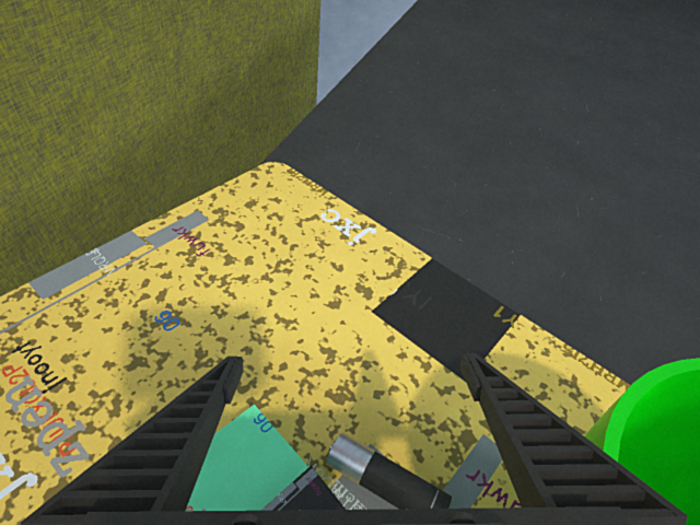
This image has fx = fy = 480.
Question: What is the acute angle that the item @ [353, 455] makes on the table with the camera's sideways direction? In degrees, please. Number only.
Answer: 29

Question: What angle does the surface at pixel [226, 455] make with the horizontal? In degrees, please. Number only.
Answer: 0

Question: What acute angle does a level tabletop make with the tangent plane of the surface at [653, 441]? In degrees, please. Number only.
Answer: 85

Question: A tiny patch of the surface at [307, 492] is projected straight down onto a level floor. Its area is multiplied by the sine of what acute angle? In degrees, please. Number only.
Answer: 80

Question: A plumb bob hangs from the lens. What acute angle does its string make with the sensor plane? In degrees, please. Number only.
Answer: 46

